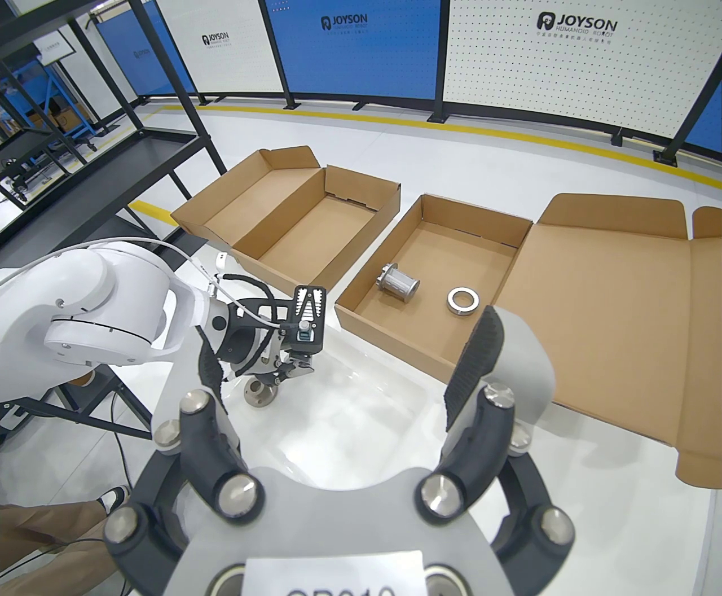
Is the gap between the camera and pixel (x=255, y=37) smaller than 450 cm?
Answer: Yep
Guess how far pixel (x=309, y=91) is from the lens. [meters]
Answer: 1.859 m
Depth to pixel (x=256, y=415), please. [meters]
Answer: 0.416 m
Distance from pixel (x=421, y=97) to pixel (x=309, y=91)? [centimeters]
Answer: 86.5 cm
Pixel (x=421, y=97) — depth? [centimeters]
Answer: 144.3 cm
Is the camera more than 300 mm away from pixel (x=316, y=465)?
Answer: Yep
